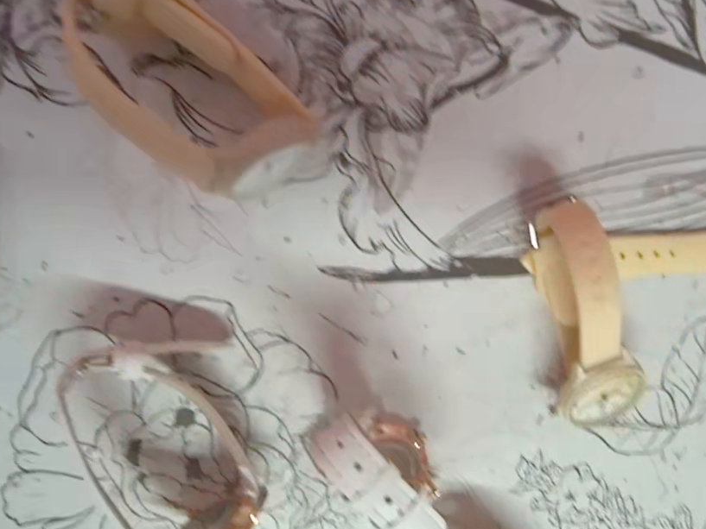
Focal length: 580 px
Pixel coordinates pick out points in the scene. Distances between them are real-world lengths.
pixel (173, 249) distance from pixel (56, 308): 3.9 cm
pixel (500, 163) camera range: 20.6 cm
distance camera to pixel (495, 274): 20.8 cm
Euclidean distance pixel (495, 274) to pixel (500, 163): 3.7 cm
camera depth of pixel (304, 505): 20.4 cm
